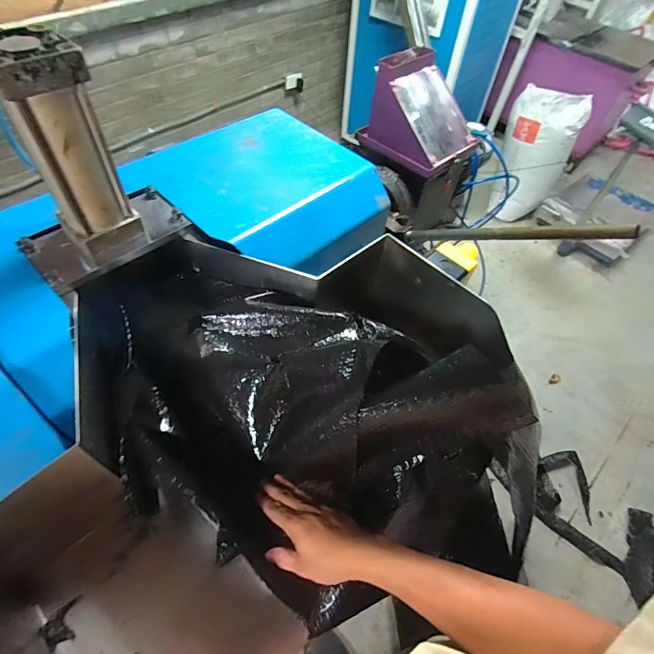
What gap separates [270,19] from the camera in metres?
2.034

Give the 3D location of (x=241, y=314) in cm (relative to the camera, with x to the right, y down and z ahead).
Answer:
(-13.1, -2.0, 61.2)

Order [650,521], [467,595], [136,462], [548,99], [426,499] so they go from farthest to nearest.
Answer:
[548,99] > [650,521] > [426,499] > [136,462] > [467,595]

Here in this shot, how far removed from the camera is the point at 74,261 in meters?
0.621

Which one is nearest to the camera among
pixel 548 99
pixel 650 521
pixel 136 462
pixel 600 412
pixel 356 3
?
pixel 136 462

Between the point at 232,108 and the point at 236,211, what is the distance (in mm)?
1921

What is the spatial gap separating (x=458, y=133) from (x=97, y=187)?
1.003 metres

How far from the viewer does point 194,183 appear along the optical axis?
710 mm

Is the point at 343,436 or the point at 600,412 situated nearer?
the point at 343,436

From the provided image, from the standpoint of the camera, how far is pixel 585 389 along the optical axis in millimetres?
1847

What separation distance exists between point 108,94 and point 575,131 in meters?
2.264

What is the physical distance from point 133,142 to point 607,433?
8.440 feet

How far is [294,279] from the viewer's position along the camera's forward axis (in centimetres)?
66.2

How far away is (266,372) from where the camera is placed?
1.757 feet

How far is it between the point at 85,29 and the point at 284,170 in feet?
4.355

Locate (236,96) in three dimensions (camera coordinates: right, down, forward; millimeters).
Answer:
(-508, -1301, 2240)

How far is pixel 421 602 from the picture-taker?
424mm

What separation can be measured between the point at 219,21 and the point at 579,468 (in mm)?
2555

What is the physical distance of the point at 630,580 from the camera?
1401 millimetres

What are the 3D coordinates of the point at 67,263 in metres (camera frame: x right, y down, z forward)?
(-0.403, -0.099, 0.617)

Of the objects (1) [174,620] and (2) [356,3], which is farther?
(2) [356,3]

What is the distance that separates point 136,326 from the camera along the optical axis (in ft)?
2.203
